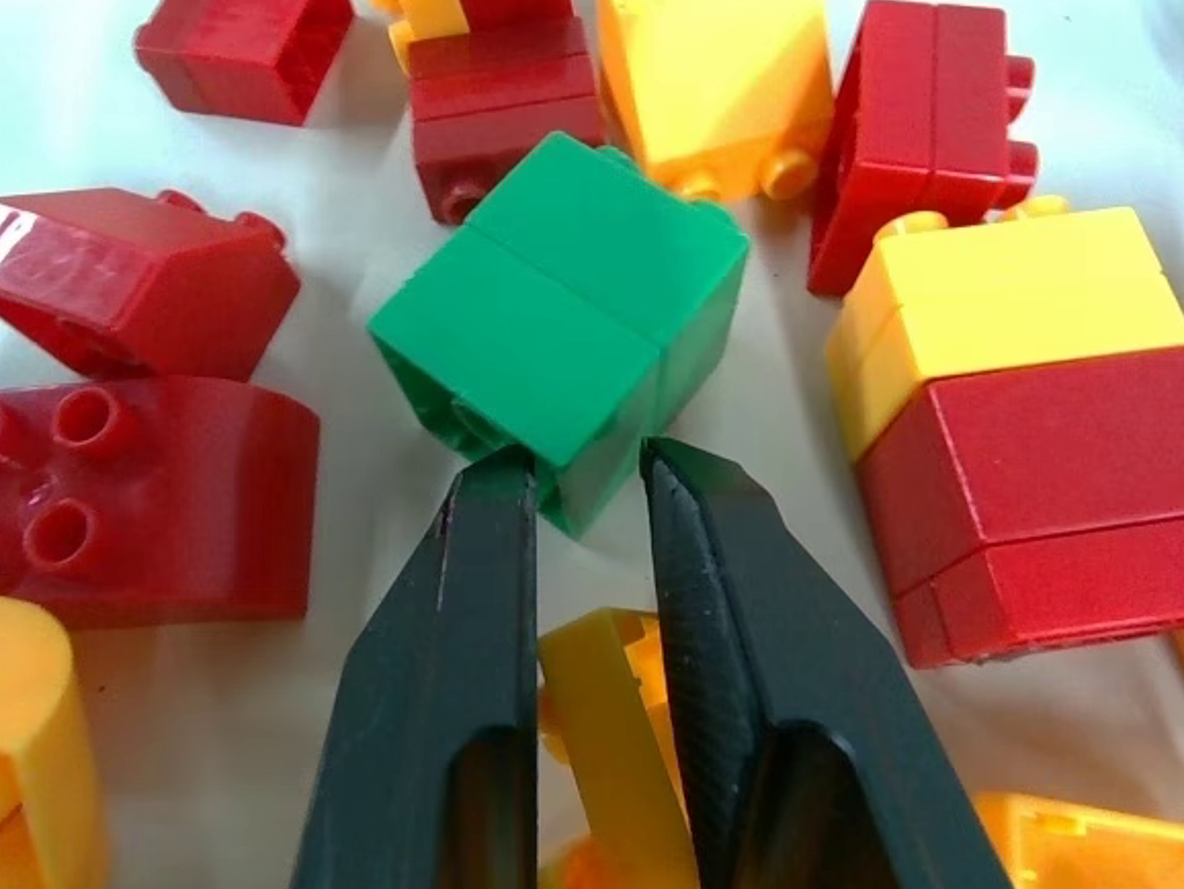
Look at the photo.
**Question:** Would the green block @ column 558, row 330 go between two walls 3 inches apart?
**Answer:** Yep.

**Question:** Can you tell how far the green block @ column 558, row 330 is from the camera? I need it in inches. Roughly is fine.
**Answer:** 4 inches.

